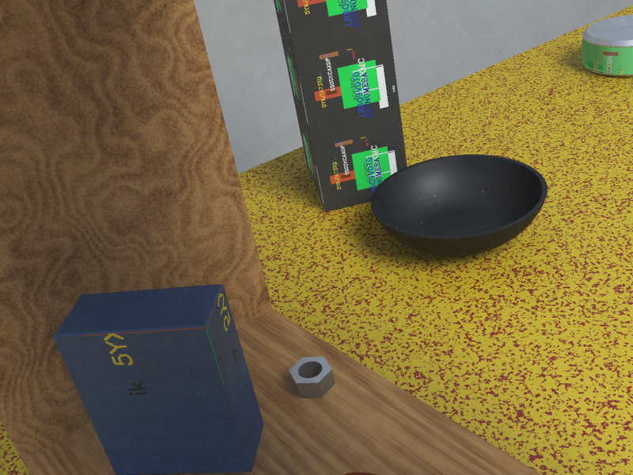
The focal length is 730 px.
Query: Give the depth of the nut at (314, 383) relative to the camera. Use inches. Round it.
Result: ~14 in.
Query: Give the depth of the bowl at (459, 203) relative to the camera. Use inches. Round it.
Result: ~20 in.
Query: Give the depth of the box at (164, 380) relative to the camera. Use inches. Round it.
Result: ~12 in.
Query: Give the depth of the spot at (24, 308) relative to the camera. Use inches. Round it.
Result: ~13 in.
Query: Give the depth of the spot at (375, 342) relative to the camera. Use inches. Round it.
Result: ~16 in.
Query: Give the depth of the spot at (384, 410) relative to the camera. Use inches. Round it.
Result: ~14 in.
